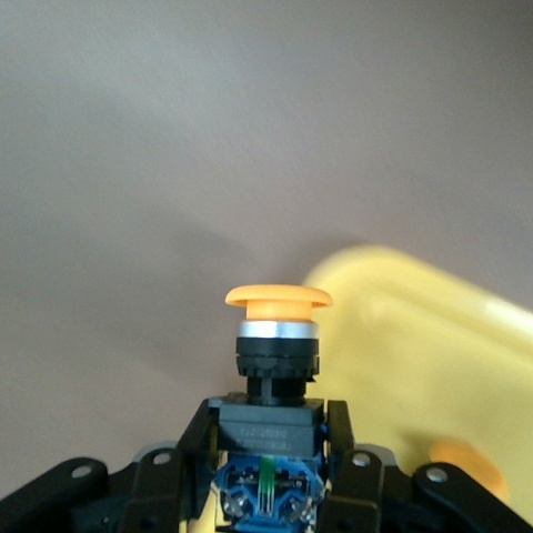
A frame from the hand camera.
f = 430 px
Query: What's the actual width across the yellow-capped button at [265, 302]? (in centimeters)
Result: 1.2 cm
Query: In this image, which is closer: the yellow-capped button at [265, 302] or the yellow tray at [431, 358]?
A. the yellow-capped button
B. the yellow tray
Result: A.
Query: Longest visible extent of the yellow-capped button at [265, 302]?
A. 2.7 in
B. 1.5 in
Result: B.
